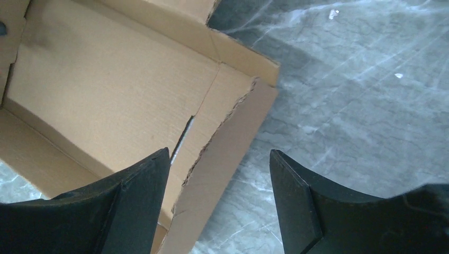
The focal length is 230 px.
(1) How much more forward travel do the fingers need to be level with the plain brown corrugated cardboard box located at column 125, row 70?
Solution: The plain brown corrugated cardboard box: 12.8cm.
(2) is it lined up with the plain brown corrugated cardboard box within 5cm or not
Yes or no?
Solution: no
